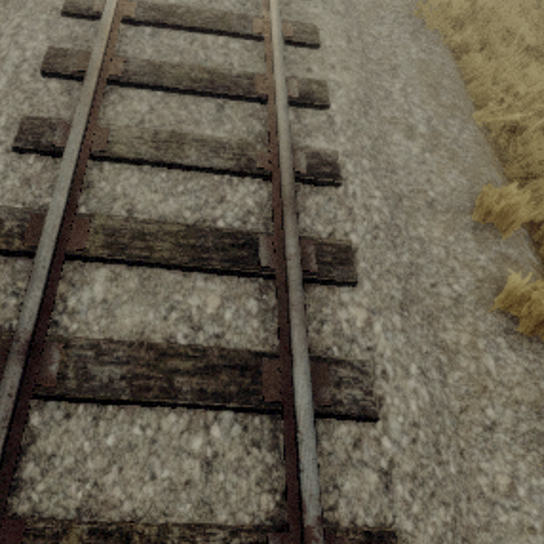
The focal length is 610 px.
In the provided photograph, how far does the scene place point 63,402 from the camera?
10.7 feet

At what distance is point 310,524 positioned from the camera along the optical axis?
2870 millimetres

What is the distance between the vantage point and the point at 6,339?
3.35 meters

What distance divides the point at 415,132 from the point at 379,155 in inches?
25.8

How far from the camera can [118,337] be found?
11.7ft

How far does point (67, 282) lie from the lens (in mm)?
3756

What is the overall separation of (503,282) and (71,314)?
3144mm

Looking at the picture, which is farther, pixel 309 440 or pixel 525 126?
pixel 525 126

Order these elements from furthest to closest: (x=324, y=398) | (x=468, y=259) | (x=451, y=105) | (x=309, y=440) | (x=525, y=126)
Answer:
(x=525, y=126)
(x=451, y=105)
(x=468, y=259)
(x=324, y=398)
(x=309, y=440)

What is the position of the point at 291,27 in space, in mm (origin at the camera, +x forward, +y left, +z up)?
(6136, -179, 2431)

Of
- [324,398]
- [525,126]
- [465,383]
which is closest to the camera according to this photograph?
[324,398]

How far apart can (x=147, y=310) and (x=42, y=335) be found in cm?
65

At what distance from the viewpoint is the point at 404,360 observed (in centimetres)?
390

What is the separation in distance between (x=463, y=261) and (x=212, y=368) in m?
2.28

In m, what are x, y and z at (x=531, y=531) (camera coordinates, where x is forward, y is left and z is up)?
(3.47, -1.43, -1.45)

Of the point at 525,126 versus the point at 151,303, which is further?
the point at 525,126

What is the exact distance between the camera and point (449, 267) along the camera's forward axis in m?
4.69

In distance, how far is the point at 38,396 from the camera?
10.5ft

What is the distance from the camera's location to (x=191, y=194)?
4.45 m

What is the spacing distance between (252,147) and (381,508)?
2853 millimetres

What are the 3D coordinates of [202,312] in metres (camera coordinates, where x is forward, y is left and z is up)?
(3.81, 0.45, -0.26)

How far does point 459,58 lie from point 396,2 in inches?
40.3

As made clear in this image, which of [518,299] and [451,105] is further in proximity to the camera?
[451,105]
